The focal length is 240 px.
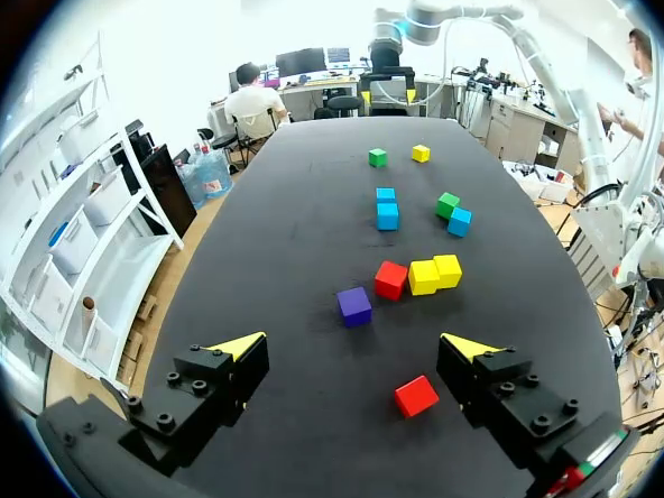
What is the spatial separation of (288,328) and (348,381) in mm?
94

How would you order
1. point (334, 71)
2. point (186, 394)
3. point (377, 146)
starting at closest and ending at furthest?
point (186, 394) → point (377, 146) → point (334, 71)

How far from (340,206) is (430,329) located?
0.842 ft

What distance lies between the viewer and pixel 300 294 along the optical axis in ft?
0.971

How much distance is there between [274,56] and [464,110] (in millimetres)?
2400

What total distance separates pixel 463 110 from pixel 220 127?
2.993 metres

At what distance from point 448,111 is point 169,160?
310.6 cm

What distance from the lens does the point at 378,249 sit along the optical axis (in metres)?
0.333

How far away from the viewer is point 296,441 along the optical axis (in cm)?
17.3

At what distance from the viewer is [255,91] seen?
1640 millimetres

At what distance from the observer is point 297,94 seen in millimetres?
2471

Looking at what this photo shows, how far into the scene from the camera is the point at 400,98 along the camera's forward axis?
2.383 m

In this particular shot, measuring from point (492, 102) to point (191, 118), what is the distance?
3.098m

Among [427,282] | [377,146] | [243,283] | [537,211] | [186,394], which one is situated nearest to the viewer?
[186,394]

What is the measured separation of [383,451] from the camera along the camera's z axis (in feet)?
0.515

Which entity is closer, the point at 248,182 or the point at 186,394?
the point at 186,394

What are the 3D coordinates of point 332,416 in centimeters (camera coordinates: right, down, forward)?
(-0.3, 16.4, 18.9)

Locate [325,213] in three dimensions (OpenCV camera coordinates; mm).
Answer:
(-11, -61, 403)

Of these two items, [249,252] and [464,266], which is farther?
[249,252]

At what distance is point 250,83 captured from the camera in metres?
1.597

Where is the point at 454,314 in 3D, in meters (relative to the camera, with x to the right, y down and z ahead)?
(0.145, 0.079, 0.247)

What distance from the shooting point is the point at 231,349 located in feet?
0.279
